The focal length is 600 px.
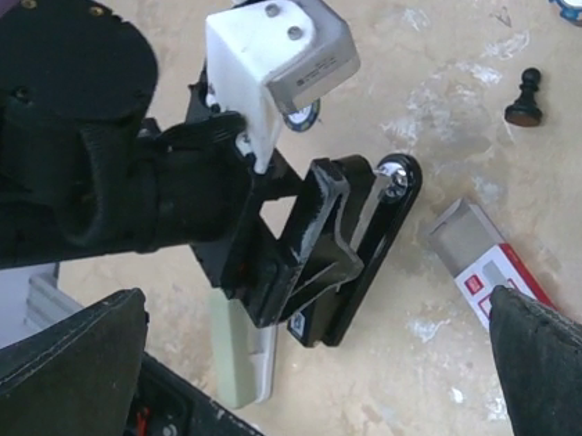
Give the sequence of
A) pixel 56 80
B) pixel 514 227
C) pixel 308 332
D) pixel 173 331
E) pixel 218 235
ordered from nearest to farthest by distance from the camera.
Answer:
pixel 56 80 → pixel 218 235 → pixel 514 227 → pixel 308 332 → pixel 173 331

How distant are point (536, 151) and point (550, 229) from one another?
0.046m

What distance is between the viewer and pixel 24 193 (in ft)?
0.743

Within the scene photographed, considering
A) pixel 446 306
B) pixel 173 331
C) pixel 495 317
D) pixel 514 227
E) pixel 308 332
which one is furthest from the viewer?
pixel 173 331

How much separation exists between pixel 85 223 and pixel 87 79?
0.075 m

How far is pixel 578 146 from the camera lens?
33.0 cm

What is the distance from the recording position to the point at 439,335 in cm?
38.8

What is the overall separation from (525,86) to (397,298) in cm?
16.2

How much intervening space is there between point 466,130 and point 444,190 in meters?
0.041

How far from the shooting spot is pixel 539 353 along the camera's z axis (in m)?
0.114

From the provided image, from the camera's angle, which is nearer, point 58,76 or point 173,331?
point 58,76

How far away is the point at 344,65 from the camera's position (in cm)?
24.9

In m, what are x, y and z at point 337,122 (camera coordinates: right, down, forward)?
(0.036, -0.073, 0.460)

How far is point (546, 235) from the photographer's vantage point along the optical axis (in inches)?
13.42

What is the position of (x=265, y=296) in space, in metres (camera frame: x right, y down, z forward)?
(-0.013, 0.041, 0.312)

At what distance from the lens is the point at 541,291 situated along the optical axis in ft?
1.111

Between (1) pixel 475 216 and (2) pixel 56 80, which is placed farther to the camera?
(1) pixel 475 216

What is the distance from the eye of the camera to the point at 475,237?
37.3 cm

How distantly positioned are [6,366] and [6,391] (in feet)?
0.035

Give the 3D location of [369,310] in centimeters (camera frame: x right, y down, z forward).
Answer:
(5.7, 6.7, 43.1)

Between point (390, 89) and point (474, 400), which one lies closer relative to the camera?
point (474, 400)

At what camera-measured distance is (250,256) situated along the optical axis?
0.315 meters

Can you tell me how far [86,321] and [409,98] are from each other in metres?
0.337
